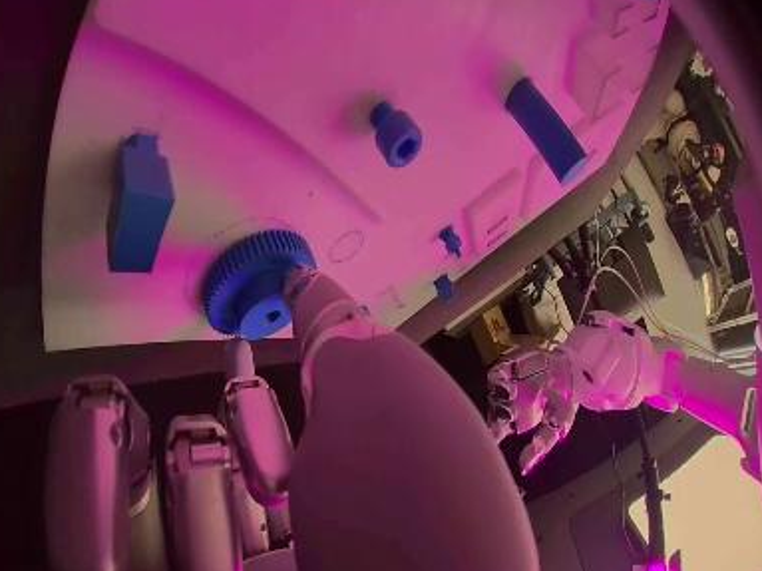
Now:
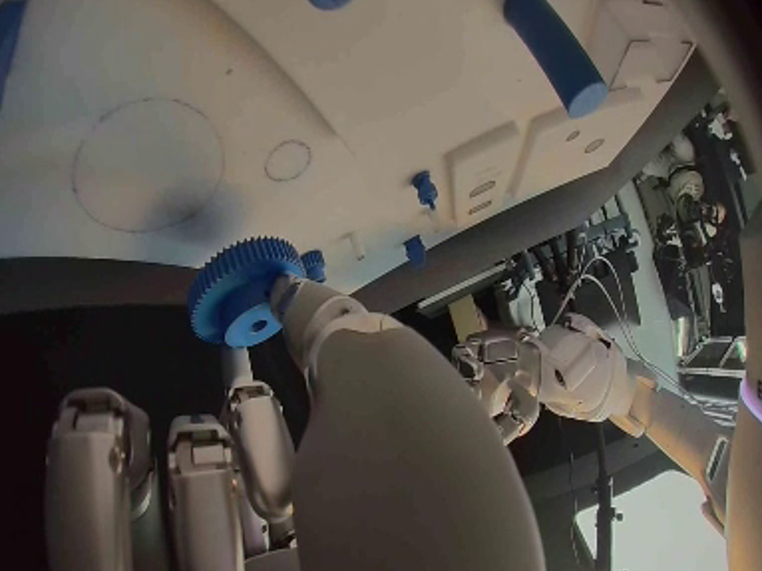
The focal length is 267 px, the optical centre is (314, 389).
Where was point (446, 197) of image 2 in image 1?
[468, 240]
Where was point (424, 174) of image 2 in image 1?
[449, 227]
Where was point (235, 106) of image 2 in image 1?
[312, 216]
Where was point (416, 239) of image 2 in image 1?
[444, 277]
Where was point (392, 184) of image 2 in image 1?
[423, 242]
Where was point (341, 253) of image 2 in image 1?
[382, 304]
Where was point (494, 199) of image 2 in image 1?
[508, 228]
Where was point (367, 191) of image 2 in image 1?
[404, 253]
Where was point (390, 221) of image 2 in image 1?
[422, 270]
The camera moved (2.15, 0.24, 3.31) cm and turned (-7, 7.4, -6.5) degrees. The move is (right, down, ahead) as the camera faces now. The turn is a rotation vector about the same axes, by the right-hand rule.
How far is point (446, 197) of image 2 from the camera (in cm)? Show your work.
In image 1: (468, 240)
Lens distortion: too large to triangulate
Depth by eye ~ 18.8 cm
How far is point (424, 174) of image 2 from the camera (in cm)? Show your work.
In image 1: (449, 227)
Lens distortion: too large to triangulate
Depth by eye ~ 14.9 cm
